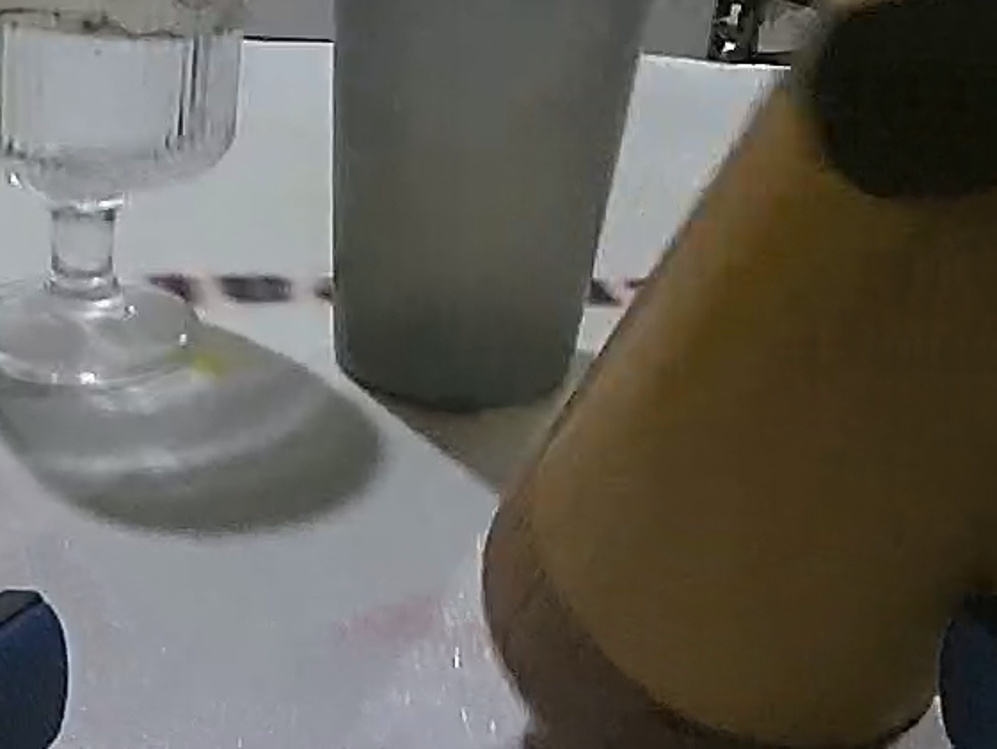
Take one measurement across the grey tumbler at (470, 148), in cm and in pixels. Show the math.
Real span ≈ 6.4 cm
Edge pixels: (335, 147), (617, 151)
Span in pixels = √((617 - 335)² + (151 - 147)²) = 282 px
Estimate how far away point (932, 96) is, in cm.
9.3
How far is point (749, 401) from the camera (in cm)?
13.8
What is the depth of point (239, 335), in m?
0.329
